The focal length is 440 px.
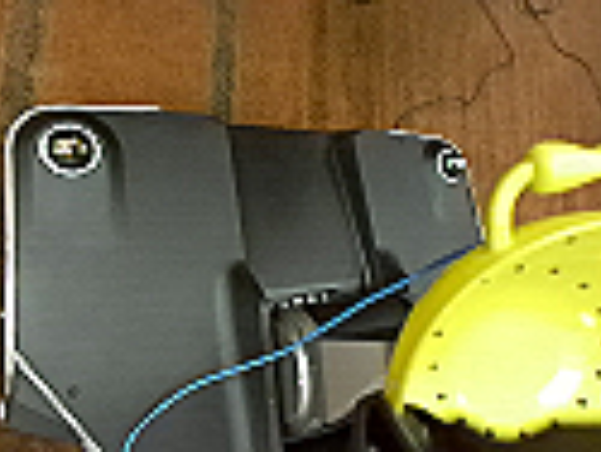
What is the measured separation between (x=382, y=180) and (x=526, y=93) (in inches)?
38.60

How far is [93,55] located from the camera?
74.4 centimetres

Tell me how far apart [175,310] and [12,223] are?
171 mm

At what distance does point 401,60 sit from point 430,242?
63.4cm

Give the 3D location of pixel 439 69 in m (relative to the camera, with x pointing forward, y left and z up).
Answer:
(1.168, -0.377, 0.423)

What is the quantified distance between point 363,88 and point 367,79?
0.032 meters

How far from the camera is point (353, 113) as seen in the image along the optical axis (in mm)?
1001

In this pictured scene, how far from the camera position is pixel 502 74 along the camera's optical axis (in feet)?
4.274

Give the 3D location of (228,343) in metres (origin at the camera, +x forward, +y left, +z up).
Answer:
(0.453, 0.074, -0.122)

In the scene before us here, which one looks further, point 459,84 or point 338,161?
point 459,84

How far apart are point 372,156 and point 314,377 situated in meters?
0.350

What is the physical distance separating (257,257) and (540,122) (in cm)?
120.5

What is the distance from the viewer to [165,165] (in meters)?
0.491

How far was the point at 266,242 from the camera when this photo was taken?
0.551 metres

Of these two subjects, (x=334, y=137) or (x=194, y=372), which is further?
(x=334, y=137)

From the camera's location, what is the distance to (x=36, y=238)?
42.0 cm

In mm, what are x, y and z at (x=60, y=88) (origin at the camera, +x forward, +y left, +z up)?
(712, 386, 221)

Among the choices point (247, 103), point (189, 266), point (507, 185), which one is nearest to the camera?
point (507, 185)

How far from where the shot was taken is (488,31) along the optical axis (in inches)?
51.42

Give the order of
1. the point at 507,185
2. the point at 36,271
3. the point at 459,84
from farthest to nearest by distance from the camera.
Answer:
the point at 459,84 → the point at 36,271 → the point at 507,185

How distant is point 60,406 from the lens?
1.295ft

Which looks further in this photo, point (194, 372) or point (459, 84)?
point (459, 84)

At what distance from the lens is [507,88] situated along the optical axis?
1.298 metres
